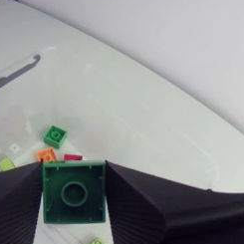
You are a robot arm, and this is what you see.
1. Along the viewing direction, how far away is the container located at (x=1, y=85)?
around 265 millimeters
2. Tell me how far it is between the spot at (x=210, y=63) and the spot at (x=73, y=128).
around 336 millimeters
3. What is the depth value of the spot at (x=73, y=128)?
around 383 millimeters
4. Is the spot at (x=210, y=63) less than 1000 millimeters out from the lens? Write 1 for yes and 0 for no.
1
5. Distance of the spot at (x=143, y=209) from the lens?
around 58 millimeters
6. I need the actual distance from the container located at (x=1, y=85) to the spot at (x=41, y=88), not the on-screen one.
around 71 millimeters
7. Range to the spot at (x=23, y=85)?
around 297 millimeters
